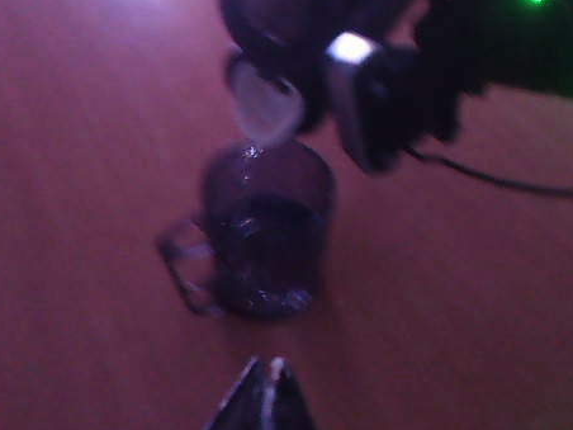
The distance separating the black thermos cup @ x=288, y=1 from the fingertips is 160 millimeters.
